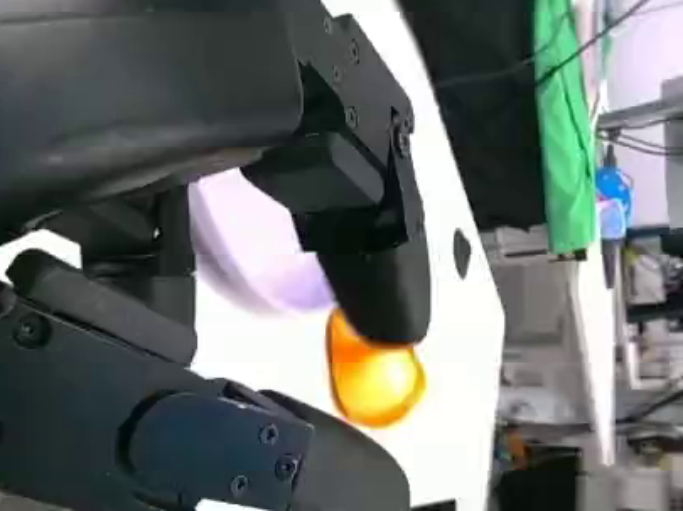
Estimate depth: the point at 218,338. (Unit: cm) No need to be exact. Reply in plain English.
Estimated at 32 centimetres.

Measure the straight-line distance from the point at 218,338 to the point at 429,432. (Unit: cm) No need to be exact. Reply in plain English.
They're about 30 centimetres apart.

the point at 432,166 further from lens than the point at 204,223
yes

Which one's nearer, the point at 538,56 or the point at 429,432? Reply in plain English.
It's the point at 429,432.

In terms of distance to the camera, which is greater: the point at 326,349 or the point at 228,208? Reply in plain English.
Farther: the point at 326,349

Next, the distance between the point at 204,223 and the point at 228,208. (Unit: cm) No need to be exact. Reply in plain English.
Straight line: 4 centimetres.

